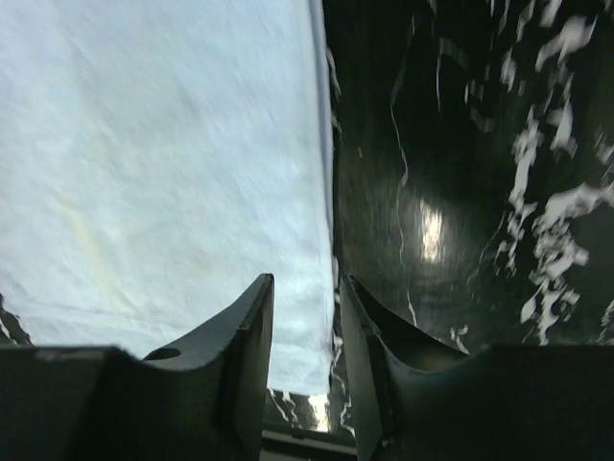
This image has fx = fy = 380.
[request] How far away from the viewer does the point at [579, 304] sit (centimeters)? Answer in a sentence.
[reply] From where the picture was taken, the point at [579, 304] is about 21.3 centimeters away.
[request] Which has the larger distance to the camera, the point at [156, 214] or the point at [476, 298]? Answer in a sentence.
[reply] Of the point at [156, 214] and the point at [476, 298], the one with the larger depth is the point at [156, 214].
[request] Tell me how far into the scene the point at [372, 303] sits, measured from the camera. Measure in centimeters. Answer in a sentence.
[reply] The point at [372, 303] lies at roughly 11.1 centimeters from the camera.
